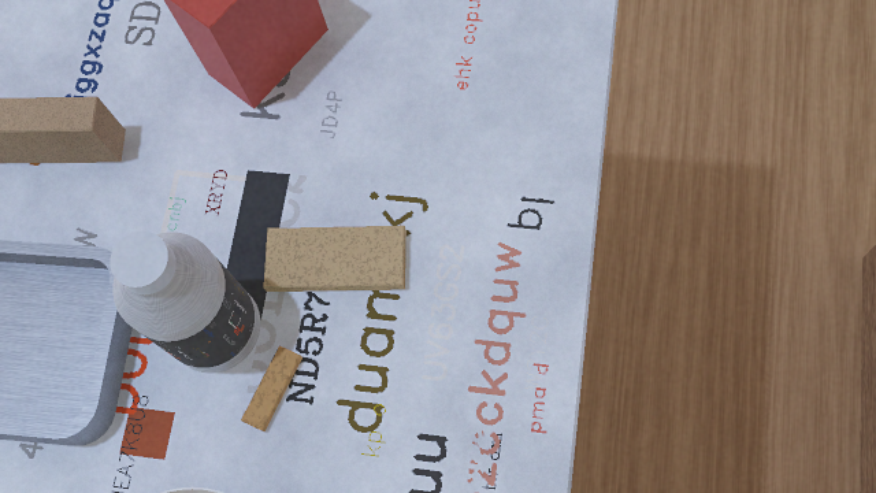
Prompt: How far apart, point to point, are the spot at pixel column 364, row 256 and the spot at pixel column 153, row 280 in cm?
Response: 15.8

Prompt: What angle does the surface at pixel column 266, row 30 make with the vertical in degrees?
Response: 0

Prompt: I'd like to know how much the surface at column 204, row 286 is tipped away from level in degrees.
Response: 58

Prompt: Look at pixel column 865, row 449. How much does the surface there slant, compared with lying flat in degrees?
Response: 88

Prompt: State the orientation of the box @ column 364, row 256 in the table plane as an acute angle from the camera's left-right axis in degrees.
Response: 1

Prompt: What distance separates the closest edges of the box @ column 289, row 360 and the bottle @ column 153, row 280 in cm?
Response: 1.6

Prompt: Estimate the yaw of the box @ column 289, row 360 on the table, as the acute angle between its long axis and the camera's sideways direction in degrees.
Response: 65

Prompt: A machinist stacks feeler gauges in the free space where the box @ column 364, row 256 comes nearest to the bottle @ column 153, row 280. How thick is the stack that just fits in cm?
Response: 1.0

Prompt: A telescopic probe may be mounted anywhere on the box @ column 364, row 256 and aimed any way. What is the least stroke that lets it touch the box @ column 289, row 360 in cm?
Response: 3.6

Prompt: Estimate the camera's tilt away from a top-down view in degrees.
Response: 20

